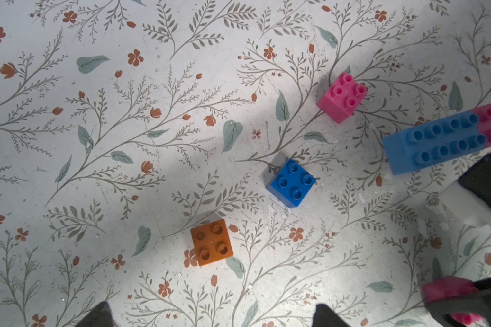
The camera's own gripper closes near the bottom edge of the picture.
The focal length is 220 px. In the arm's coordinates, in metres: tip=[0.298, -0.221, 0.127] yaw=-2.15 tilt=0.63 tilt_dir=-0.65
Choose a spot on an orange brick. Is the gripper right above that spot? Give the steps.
Orange brick: at (212, 242)
Spot straight below the gripper: (213, 269)
Gap right in the picture ~ -0.001 m
Gap up in the picture ~ 0.026 m
Picture right, in the arm's axes = (cos(yaw), sin(yaw)) = (cos(-2.15), sin(-2.15)) = (-0.547, -0.837)
Picture up, in the arm's axes = (-sin(yaw), cos(yaw)) = (0.837, -0.547)
Move = gap right * picture right + gap up * picture up = -0.001 * (-0.547, -0.837) + 0.026 * (0.837, -0.547) = (0.022, -0.013) m
New position = tip + move = (0.298, -0.221) + (0.022, -0.013) = (0.320, -0.234) m
Length of the move = sqrt(0.022**2 + (-0.013)**2) = 0.026 m
Lined up (within 0.02 m)? 0.026 >= 0.02, so no
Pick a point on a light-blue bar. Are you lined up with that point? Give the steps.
Light-blue bar: at (435, 143)
Spot straight below the gripper: (213, 269)
Gap right in the picture ~ 0.173 m
Gap up in the picture ~ 0.096 m
Picture right, in the arm's axes = (cos(yaw), sin(yaw)) = (cos(-2.15), sin(-2.15)) = (-0.547, -0.837)
Picture up, in the arm's axes = (-sin(yaw), cos(yaw)) = (0.837, -0.547)
Move = gap right * picture right + gap up * picture up = 0.173 * (-0.547, -0.837) + 0.096 * (0.837, -0.547) = (-0.014, -0.197) m
New position = tip + move = (0.298, -0.221) + (-0.014, -0.197) = (0.284, -0.418) m
Length of the move = sqrt((-0.014)**2 + (-0.197)**2) = 0.197 m
Lined up (within 0.02 m)? 0.197 >= 0.02, so no
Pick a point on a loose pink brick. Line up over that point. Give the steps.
Loose pink brick: at (342, 96)
Spot straight below the gripper: (213, 269)
Gap right in the picture ~ 0.127 m
Gap up in the picture ~ 0.155 m
Picture right, in the arm's axes = (cos(yaw), sin(yaw)) = (cos(-2.15), sin(-2.15)) = (-0.547, -0.837)
Picture up, in the arm's axes = (-sin(yaw), cos(yaw)) = (0.837, -0.547)
Move = gap right * picture right + gap up * picture up = 0.127 * (-0.547, -0.837) + 0.155 * (0.837, -0.547) = (0.060, -0.191) m
New position = tip + move = (0.298, -0.221) + (0.060, -0.191) = (0.358, -0.412) m
Length of the move = sqrt(0.060**2 + (-0.191)**2) = 0.200 m
Lined up to begin with (within 0.02 m)? 0.200 >= 0.02, so no
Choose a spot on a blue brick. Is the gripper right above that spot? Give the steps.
Blue brick: at (291, 182)
Spot straight below the gripper: (213, 269)
Gap right in the picture ~ 0.071 m
Gap up in the picture ~ 0.075 m
Picture right, in the arm's axes = (cos(yaw), sin(yaw)) = (cos(-2.15), sin(-2.15)) = (-0.547, -0.837)
Picture up, in the arm's axes = (-sin(yaw), cos(yaw)) = (0.837, -0.547)
Move = gap right * picture right + gap up * picture up = 0.071 * (-0.547, -0.837) + 0.075 * (0.837, -0.547) = (0.024, -0.100) m
New position = tip + move = (0.298, -0.221) + (0.024, -0.100) = (0.322, -0.321) m
Length of the move = sqrt(0.024**2 + (-0.100)**2) = 0.103 m
Lined up (within 0.02 m)? 0.103 >= 0.02, so no
